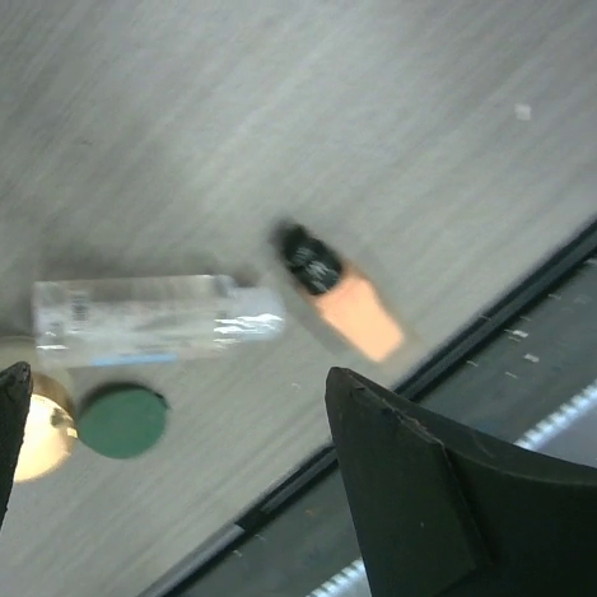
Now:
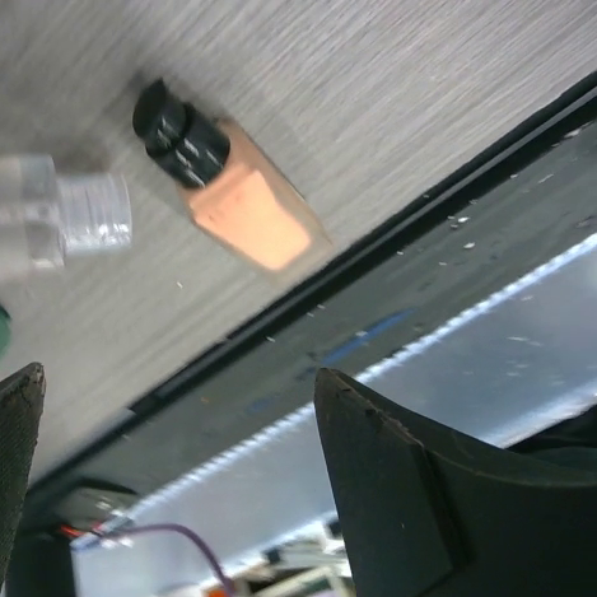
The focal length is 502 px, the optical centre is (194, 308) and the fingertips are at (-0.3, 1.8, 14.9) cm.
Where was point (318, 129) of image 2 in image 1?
[398, 259]
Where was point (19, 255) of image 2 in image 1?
[210, 334]
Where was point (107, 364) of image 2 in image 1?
[231, 463]
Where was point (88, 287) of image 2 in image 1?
[228, 383]
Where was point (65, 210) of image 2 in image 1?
[240, 305]
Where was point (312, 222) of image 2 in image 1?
[403, 323]
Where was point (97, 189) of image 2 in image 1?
[257, 294]
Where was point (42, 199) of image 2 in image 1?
[227, 297]
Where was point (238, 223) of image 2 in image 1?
[352, 320]
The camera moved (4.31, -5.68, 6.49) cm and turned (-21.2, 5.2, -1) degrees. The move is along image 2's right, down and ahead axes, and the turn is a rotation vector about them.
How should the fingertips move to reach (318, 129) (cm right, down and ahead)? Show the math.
Match in image 1: (398, 259)
Lens distortion: small
With the camera's turn undone = (398, 259) rotated by (21.2, -5.2, 1) degrees = (368, 64)
Parallax in y = 64 - 129 = -65 px
Pixels from centre = 64 - 308 = -244 px
Depth = (focal length * move down - pixels from centre * move ahead) / parallax = (502 * (-5.68) - (-244) * 6.49) / (-65) = (-2851.36 - (-1583.56)) / (-65) = -1267.8 / (-65) = 19.5 cm
Right of the camera = (x - centre x) * depth / focal length = (318 - 194) * 19.5 / 502 = 4.8 cm
Down from the camera = (y - centre y) * depth / focal length = (129 - 308) * 19.5 / 502 = -7.0 cm
Offset = (right, down, depth) - fingertips = (4.8, -7.0, 19.5) - (-0.3, 1.8, 14.9) = (5.1, -8.8, 4.6) cm
Between the fingers? no
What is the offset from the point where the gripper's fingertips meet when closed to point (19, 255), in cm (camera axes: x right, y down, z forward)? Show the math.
Match in image 1: (210, 334)
Lens distortion: small
With the camera's turn undone = (210, 334) rotated by (21.2, -5.2, 1) degrees = (165, 142)
Parallax in x = 165 - 19 = 146 px
Pixels from centre = 165 - 194 = -29 px
Depth = (focal length * move right - pixels from centre * move ahead) / parallax = (502 * 4.31 - (-29) * 6.49) / 146 = (2163.62 - (-188.21)) / 146 = 2351.83 / 146 = 16.1 cm
Right of the camera = (x - centre x) * depth / focal length = (19 - 194) * 16.1 / 502 = -5.6 cm
Down from the camera = (y - centre y) * depth / focal length = (255 - 308) * 16.1 / 502 = -1.7 cm
Offset = (right, down, depth) - fingertips = (-5.6, -1.7, 16.1) - (-0.3, 1.8, 14.9) = (-5.3, -3.5, 1.2) cm
Between the fingers? no
